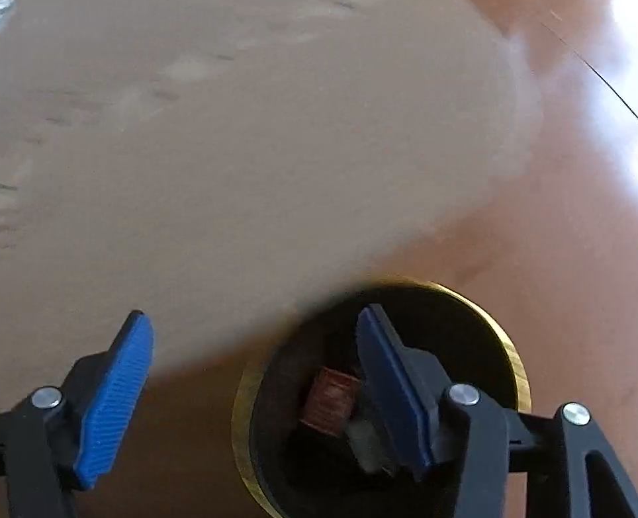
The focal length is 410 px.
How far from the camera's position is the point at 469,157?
0.578ft

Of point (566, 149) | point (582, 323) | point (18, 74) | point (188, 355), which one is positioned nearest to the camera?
point (188, 355)

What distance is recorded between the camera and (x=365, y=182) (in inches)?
6.90

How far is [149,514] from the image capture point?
50.0 cm

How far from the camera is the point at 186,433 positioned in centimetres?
54.8

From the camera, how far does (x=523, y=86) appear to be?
190 mm

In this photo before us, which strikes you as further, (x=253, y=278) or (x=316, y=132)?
(x=316, y=132)

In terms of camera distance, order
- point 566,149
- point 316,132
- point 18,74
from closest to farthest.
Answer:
point 316,132
point 18,74
point 566,149

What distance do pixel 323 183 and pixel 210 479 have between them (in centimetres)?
52.4

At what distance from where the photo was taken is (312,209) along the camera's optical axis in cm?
17.2

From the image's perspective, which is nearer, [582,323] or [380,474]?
[380,474]

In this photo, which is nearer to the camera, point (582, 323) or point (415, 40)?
point (415, 40)

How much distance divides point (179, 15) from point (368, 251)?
214 mm

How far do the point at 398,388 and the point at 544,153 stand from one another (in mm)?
757

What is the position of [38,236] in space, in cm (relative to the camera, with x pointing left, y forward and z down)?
(14.8, 17.8, -0.9)

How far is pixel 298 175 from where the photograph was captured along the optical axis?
179mm

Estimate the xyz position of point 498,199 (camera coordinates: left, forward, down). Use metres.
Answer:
(-0.313, 0.651, -0.095)

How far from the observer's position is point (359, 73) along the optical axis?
199mm

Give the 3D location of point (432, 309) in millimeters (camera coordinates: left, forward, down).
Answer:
(-107, 369, 49)

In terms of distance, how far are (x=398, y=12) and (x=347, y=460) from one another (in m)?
0.494

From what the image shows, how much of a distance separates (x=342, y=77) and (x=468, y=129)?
7.1cm

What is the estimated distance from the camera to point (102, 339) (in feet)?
0.515

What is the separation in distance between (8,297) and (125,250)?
7.7cm
